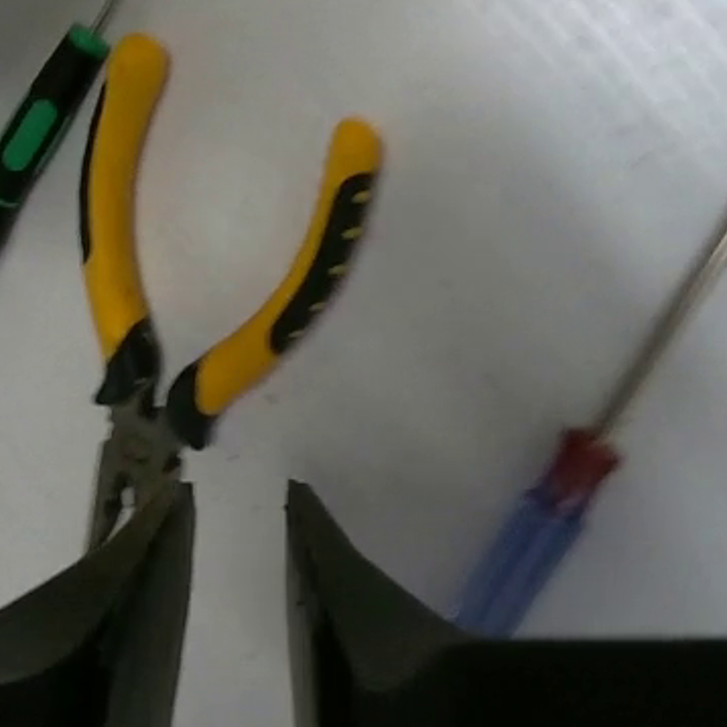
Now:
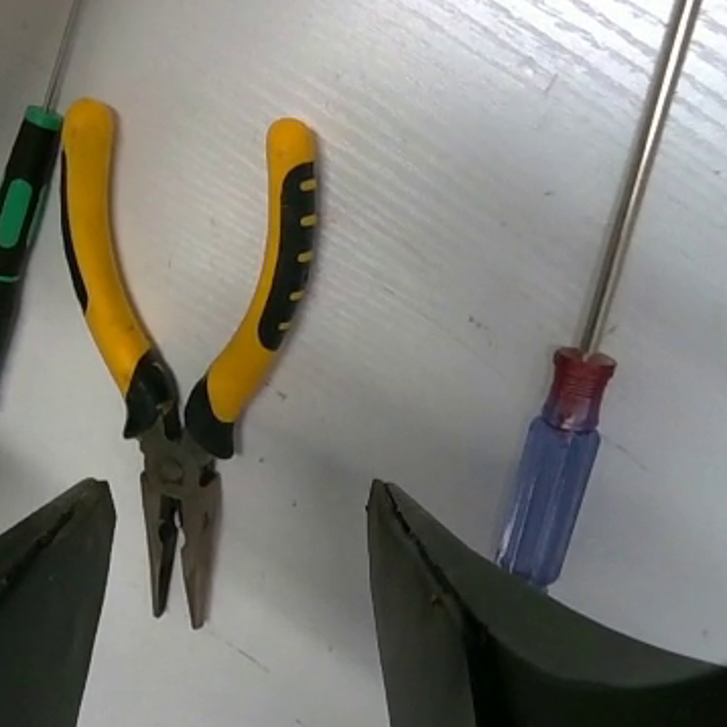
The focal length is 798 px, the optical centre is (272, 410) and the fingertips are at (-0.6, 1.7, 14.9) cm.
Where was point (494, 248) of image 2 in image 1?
[532, 308]
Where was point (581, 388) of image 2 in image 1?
[580, 475]
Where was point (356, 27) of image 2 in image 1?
[457, 43]
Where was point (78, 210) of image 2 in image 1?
[104, 152]
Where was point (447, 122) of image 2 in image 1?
[523, 171]
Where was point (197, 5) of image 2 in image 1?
out of view
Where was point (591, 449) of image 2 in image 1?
[572, 536]
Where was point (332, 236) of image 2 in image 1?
[372, 254]
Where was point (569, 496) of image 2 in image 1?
[536, 575]
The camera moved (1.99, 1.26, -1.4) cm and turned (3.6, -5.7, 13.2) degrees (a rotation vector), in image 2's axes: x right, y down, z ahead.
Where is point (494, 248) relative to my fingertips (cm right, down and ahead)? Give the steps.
Same point in image 1: (532, 308)
Lens distortion: small
With the camera's turn undone = (532, 308) rotated by (-3.6, 5.7, -13.2) degrees = (594, 288)
Parallax in x = 594 - 494 = 100 px
Pixels from centre = 594 - 272 = 322 px
Depth = (focal length × move right - pixels from centre × move ahead) / parallax = (798 × 1.99 - 322 × (-1.4)) / 100 = (1588.02 - (-450.8)) / 100 = 2038.82 / 100 = 20.4 cm
Right of the camera = (x - centre x) × depth / focal length = (494 - 272) × 20.4 / 798 = 5.7 cm
Down from the camera = (y - centre y) × depth / focal length = (248 - 410) × 20.4 / 798 = -4.1 cm
From the fingertips = (right, down, depth) - fingertips = (5.7, -4.1, 20.4) - (-0.6, 1.7, 14.9) = (6.3, -5.8, 5.5) cm
Between the fingers? no
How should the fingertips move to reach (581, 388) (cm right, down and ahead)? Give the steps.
Same point in image 1: (580, 475)
Lens distortion: small
With the camera's turn undone = (580, 475) rotated by (-3.6, 5.7, -13.2) degrees = (689, 444)
Parallax in x = 689 - 581 = 108 px
Pixels from centre = 689 - 272 = 417 px
Depth = (focal length × move right - pixels from centre × move ahead) / parallax = (798 × 1.99 - 417 × (-1.4)) / 108 = (1588.02 - (-583.8)) / 108 = 2171.82 / 108 = 20.1 cm
Right of the camera = (x - centre x) × depth / focal length = (581 - 272) × 20.1 / 798 = 7.8 cm
Down from the camera = (y - centre y) × depth / focal length = (388 - 410) × 20.1 / 798 = -0.6 cm
From the fingertips = (right, down, depth) - fingertips = (7.8, -0.6, 20.1) - (-0.6, 1.7, 14.9) = (8.4, -2.3, 5.2) cm
Between the fingers? no
